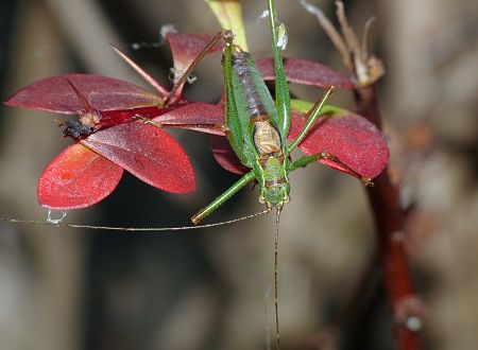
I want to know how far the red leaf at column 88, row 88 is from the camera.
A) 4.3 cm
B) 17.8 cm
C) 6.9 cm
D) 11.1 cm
D) 11.1 cm

